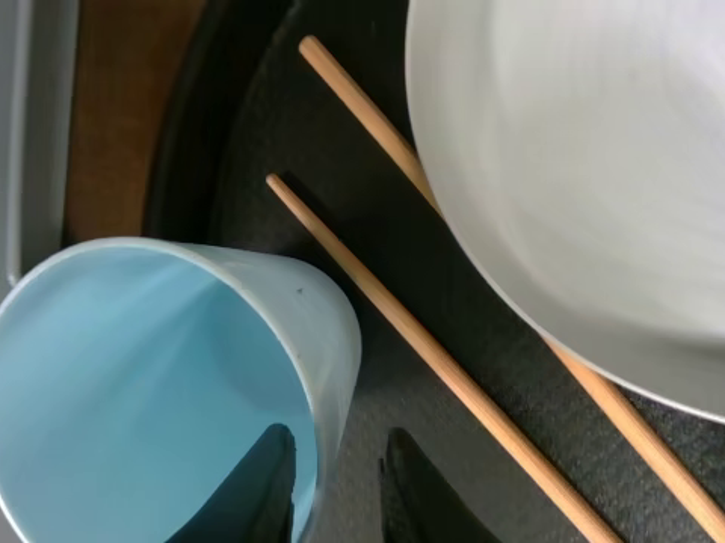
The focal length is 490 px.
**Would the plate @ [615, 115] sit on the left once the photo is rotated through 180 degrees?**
yes

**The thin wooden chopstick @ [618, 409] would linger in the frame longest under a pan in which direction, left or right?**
right

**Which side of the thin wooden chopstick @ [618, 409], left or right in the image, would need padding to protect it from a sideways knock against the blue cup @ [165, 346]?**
left

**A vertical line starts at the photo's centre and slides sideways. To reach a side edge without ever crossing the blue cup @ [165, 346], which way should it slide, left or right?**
right

